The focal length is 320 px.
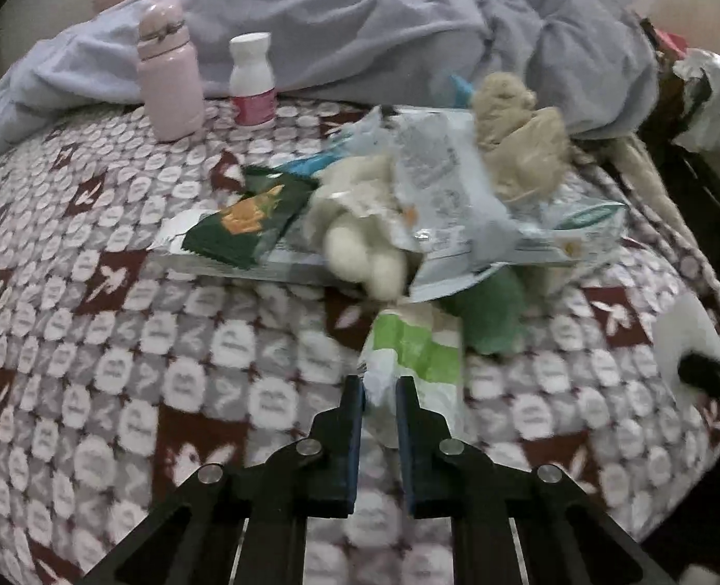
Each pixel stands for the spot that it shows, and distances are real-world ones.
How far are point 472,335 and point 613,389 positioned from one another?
0.372ft

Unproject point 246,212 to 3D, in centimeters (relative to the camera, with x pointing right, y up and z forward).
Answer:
(-5.6, 4.0, 14.9)

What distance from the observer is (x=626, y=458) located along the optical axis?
12.6 centimetres

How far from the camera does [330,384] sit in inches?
6.18

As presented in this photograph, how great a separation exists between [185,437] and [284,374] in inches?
2.44

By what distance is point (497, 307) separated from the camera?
0.169 meters

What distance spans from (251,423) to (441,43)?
34.8cm

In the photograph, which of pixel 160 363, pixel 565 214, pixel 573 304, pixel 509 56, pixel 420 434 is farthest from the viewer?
pixel 509 56

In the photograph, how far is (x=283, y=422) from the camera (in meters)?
0.143

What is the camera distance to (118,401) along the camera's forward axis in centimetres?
12.9

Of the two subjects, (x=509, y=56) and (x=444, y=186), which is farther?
(x=509, y=56)

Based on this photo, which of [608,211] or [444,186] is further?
[608,211]

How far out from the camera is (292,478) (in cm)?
6.7

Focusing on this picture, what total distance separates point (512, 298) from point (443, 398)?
0.076m

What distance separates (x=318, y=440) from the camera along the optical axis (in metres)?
0.079

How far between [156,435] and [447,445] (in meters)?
0.139

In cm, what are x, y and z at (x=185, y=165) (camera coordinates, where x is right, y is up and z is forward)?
(-16.6, 12.2, 25.5)

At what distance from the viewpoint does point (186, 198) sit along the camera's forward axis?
0.228m

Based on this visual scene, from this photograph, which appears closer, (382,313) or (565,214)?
(382,313)

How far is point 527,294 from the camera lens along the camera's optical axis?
0.197 meters

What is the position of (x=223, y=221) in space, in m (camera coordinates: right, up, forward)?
(-0.066, 0.035, 0.143)

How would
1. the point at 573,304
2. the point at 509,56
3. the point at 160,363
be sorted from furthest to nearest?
the point at 509,56 > the point at 573,304 > the point at 160,363

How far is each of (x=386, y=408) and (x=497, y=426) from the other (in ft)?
0.225
